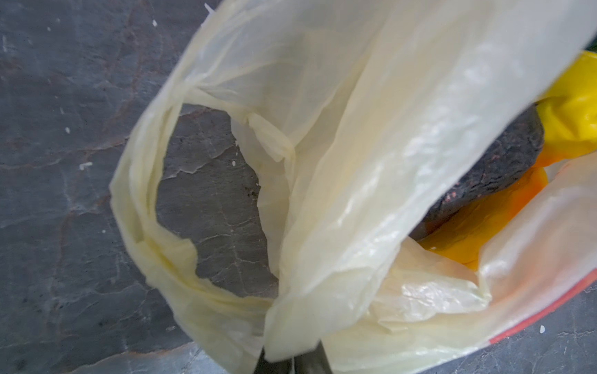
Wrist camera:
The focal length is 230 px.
Taking depth into account, the point at (95, 73) and the point at (68, 133) are 1.0 inches apart.
The image puts the point at (104, 239) at a depth of 3.8 inches.
The direct distance between the point at (164, 58) and the point at (104, 239) works out to 3.1 inches.
The distance between the lens and the point at (95, 73) is 3.7 inches.
In this image, the depth of the point at (231, 222) is roughly 4.5 inches.
The camera sees the point at (271, 352) at a depth of 2.7 inches.
The range from the camera to the point at (164, 58) is 4.1 inches.
From the viewpoint of this photo, the point at (173, 58) is 4.1 inches away.
